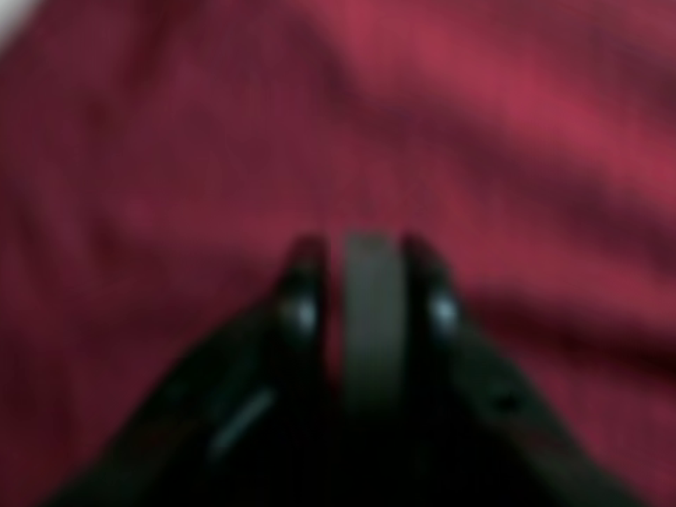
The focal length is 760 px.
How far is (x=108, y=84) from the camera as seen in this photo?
17.2 cm

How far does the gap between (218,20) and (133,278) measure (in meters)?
0.067

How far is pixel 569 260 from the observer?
0.505ft

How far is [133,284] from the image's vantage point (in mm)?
148

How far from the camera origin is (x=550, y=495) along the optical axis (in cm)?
7.0

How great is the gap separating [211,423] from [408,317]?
1.38 inches

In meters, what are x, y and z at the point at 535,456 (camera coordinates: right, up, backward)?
(0.020, -0.021, -0.076)

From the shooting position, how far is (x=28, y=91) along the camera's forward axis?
0.552 ft

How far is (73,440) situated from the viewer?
132mm

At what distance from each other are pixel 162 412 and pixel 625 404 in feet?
0.288

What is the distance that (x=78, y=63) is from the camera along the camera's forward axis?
17.4 cm

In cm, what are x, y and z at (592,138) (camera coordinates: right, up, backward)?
(5.6, 2.4, -16.8)

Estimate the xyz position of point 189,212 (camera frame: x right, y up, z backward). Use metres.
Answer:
(-0.030, 0.008, -0.158)

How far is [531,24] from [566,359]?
0.278 feet

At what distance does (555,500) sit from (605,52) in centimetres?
13.6

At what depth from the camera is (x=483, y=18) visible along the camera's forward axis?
0.601 feet

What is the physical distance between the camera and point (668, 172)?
0.542 feet

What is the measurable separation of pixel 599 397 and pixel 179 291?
8.1cm
